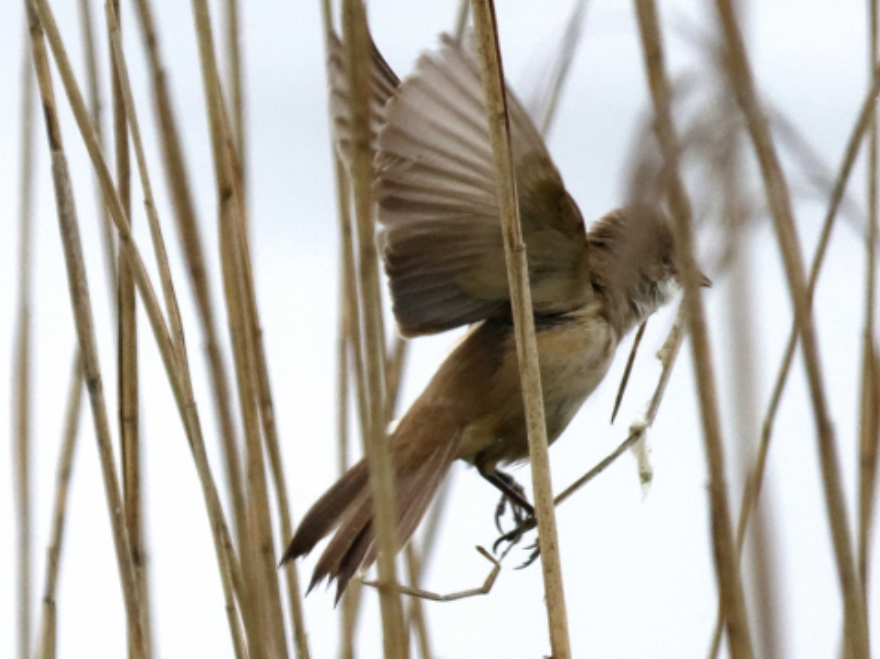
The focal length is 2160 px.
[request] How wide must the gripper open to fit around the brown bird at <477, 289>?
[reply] approx. 7.6 centimetres
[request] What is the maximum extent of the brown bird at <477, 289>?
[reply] approx. 14.0 centimetres
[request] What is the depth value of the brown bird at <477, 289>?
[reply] approx. 62.9 centimetres
